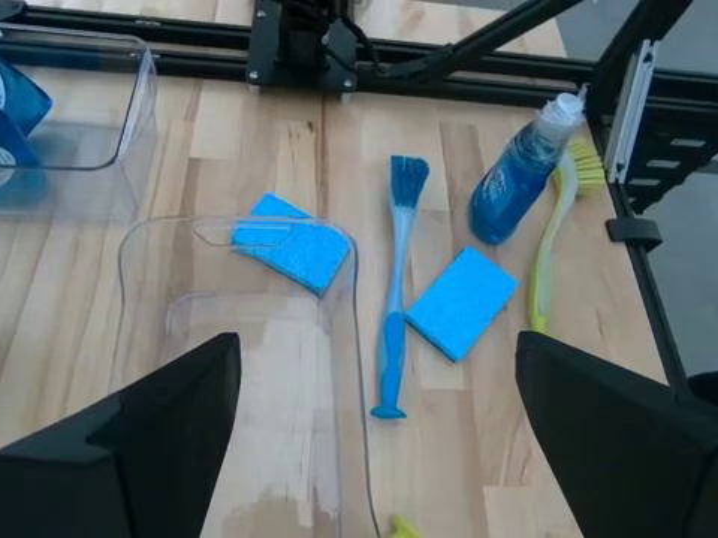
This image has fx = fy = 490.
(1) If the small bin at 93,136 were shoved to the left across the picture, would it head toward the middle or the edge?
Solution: the edge
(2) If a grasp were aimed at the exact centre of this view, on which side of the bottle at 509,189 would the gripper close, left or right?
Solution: left
